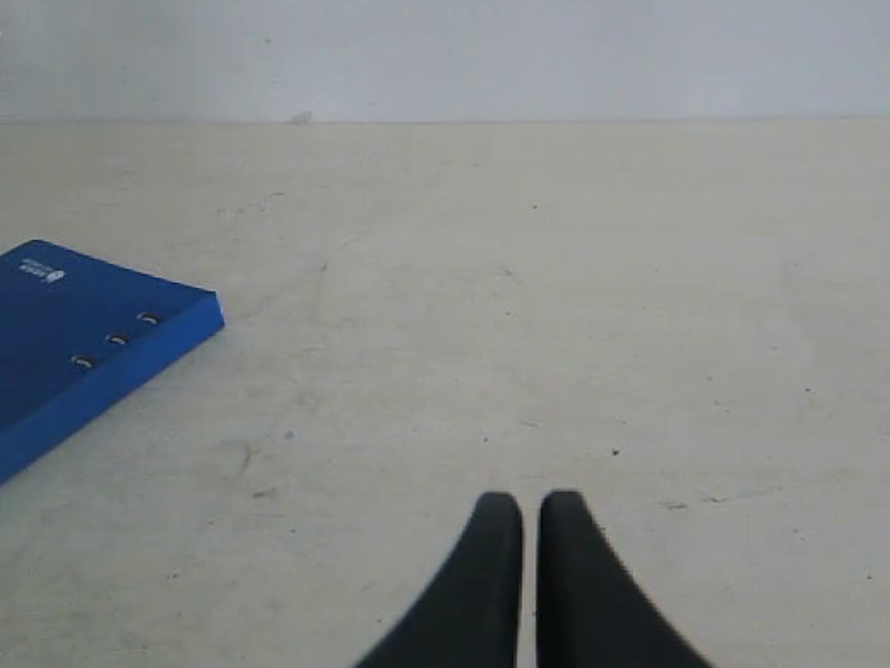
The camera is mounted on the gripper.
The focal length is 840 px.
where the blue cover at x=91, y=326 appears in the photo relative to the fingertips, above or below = above
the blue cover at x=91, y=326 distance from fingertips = 36.1 centimetres
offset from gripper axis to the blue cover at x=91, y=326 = left: 21.3 centimetres, then down: 7.1 centimetres
